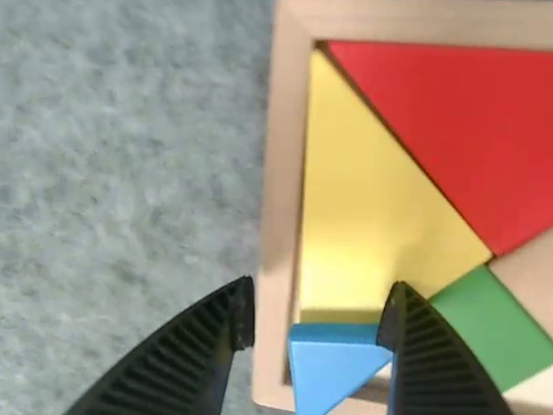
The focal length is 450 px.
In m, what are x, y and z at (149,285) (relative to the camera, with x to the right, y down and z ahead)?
(-0.043, 0.026, 0.153)

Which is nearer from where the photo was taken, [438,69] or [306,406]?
[438,69]

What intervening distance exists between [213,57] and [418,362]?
9.3 centimetres

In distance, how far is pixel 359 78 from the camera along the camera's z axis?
10.9 cm

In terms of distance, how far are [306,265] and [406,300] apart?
0.100ft

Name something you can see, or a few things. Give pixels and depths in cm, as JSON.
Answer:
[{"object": "large yellow triangle", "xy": [358, 210], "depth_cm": 12.0}, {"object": "small blue triangle", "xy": [328, 365], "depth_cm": 12.7}, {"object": "large red triangle", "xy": [489, 120], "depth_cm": 10.4}]

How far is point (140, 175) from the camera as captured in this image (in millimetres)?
142

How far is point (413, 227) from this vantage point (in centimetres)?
11.7

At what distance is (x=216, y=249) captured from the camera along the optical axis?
143 mm

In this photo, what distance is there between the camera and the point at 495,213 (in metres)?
0.110

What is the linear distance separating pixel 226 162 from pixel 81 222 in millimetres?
56

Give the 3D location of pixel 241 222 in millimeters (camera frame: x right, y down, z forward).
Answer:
(-11, 5, 138)

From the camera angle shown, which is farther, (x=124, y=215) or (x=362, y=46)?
(x=124, y=215)

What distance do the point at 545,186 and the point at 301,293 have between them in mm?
69

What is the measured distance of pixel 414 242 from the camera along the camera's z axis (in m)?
0.118

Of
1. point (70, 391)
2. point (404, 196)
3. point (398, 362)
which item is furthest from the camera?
point (70, 391)

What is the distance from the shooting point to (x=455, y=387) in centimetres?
8.6

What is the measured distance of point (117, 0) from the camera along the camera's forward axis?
0.421 feet
